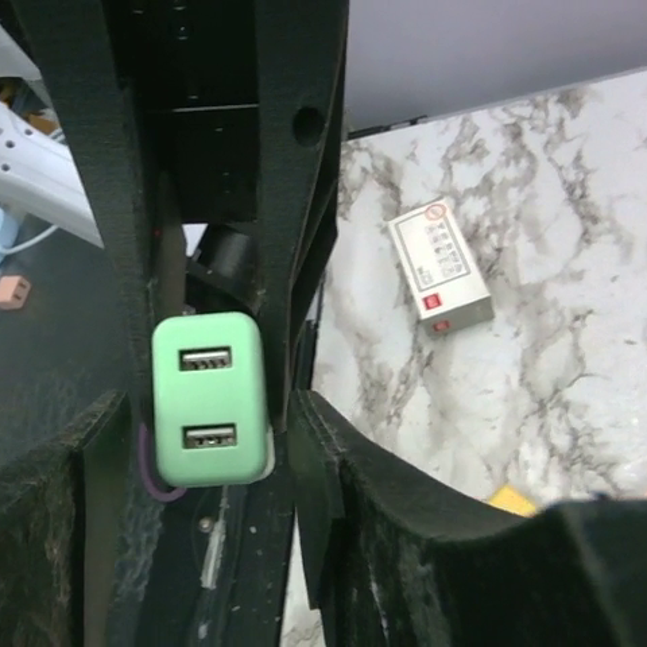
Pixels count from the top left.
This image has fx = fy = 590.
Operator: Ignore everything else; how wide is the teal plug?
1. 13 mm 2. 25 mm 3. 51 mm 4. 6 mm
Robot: 2.
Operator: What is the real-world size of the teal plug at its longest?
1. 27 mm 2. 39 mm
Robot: 2.
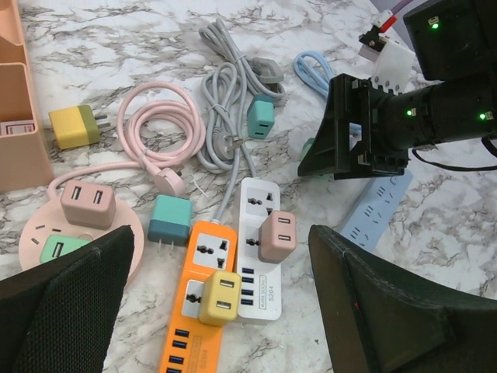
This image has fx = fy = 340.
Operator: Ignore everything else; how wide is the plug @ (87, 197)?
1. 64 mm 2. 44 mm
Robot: 2.
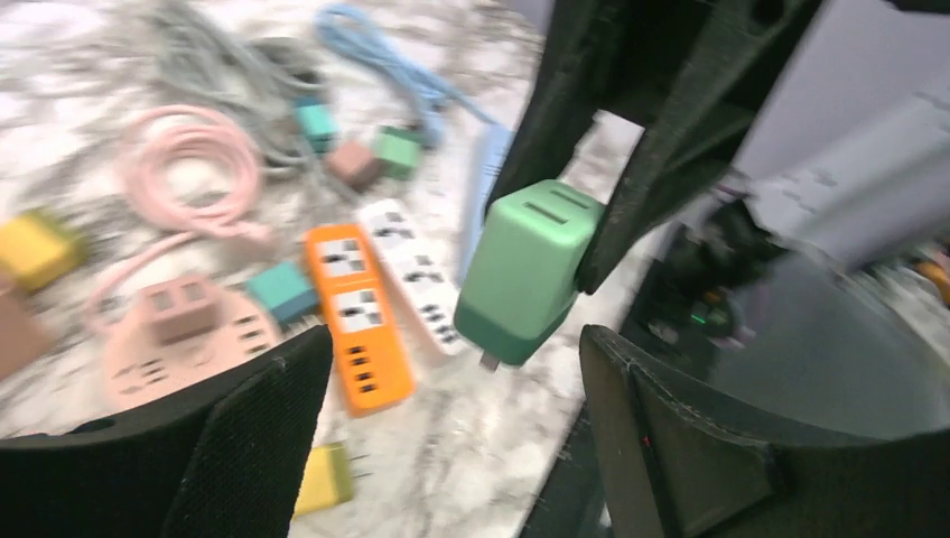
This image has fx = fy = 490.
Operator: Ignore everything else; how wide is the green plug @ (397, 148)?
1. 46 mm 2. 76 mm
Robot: 1.
